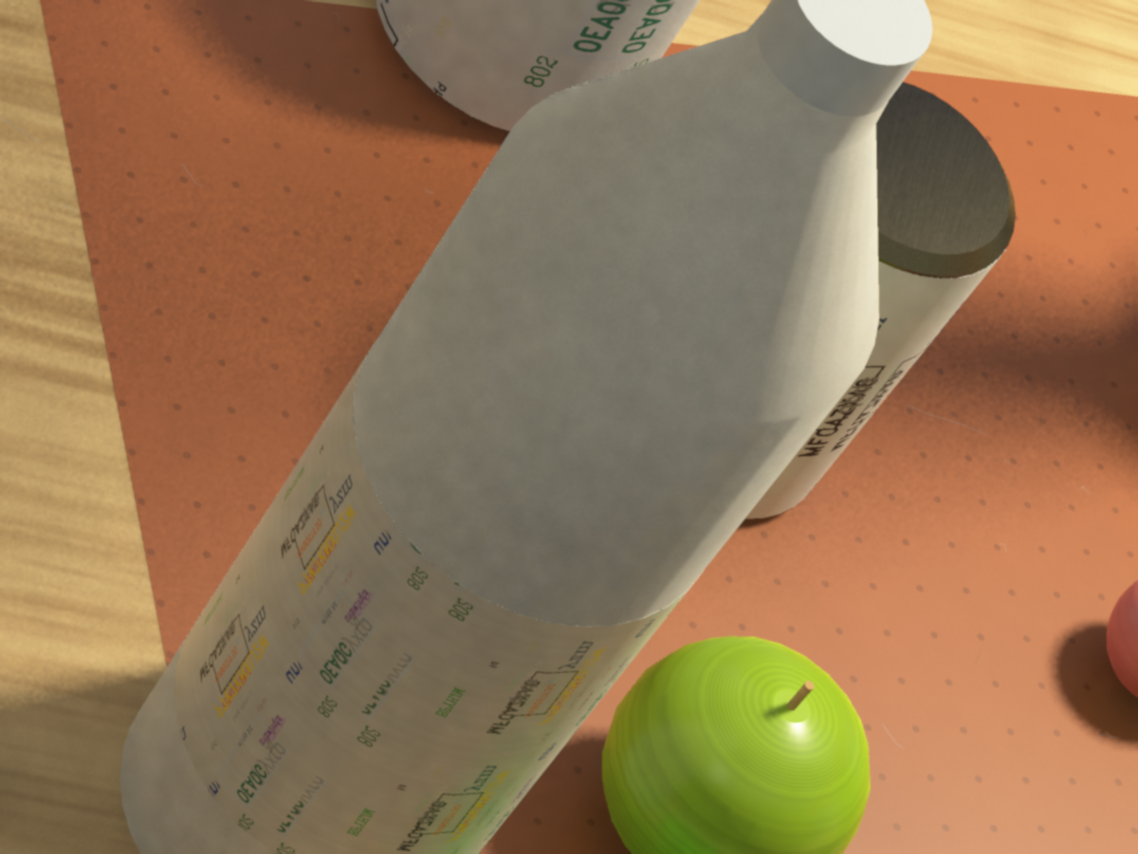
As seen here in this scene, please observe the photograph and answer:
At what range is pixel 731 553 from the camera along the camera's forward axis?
1117mm

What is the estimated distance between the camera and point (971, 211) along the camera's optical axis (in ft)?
3.45

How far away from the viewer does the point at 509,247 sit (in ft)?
2.68

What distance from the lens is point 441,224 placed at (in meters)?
1.14

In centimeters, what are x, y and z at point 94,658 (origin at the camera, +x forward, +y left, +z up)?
(100.9, 11.8, -5.7)

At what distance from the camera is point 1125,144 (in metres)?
1.29

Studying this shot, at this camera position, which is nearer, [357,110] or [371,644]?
[371,644]

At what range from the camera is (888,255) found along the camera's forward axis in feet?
3.39

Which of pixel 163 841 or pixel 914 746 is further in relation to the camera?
pixel 914 746

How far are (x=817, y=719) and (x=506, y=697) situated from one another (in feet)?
0.46

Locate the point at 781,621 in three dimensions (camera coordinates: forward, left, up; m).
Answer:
(1.111, -0.058, -0.053)

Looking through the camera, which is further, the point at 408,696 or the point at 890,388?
the point at 890,388

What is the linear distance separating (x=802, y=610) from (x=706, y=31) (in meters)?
0.21

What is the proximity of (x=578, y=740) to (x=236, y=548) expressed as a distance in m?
0.10

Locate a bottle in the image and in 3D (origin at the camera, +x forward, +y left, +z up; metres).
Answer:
(538, 450), at (0.830, 0.006, -0.005)

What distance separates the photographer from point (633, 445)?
0.82 metres

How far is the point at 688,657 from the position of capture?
1020mm
